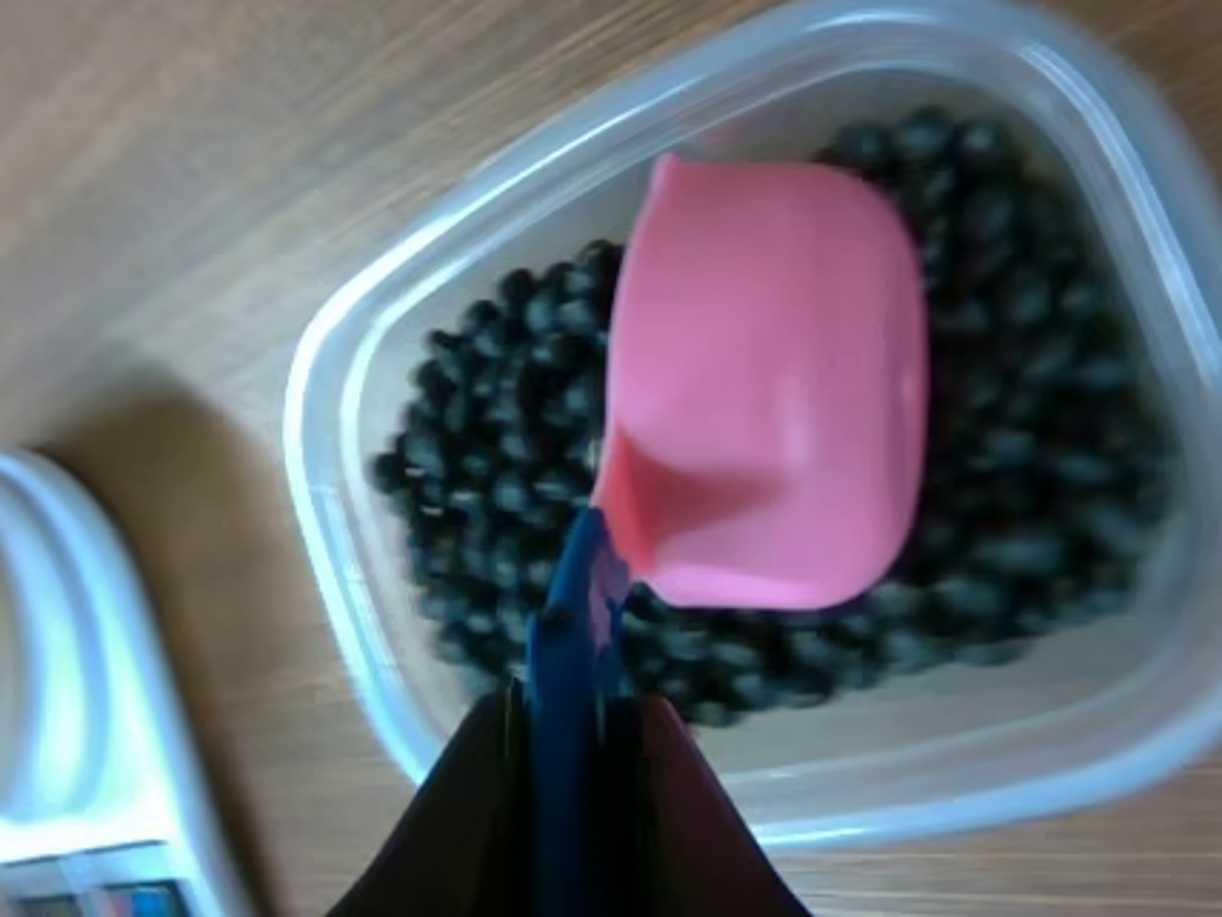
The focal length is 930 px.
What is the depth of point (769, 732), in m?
0.17
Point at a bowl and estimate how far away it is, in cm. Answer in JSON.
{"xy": [972, 747], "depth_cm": 13.0}
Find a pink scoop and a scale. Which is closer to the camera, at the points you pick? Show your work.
Pink scoop: at (763, 449), depth ≈ 13.6 cm
Scale: at (95, 847), depth ≈ 34.4 cm
Comparison: 13.6 < 34.4
Closer: pink scoop
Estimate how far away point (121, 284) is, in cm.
33.3
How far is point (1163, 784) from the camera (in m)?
0.18
